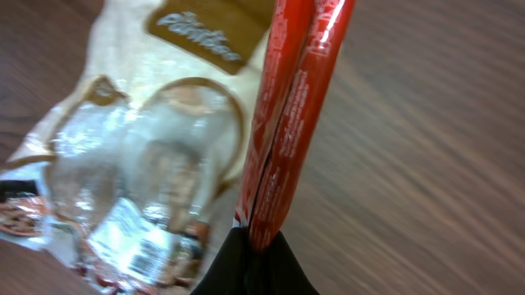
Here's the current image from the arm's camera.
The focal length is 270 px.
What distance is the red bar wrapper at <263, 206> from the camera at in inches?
around 3.1 inches
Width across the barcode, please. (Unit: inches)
around 0.6 inches
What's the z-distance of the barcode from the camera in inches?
around 6.5 inches
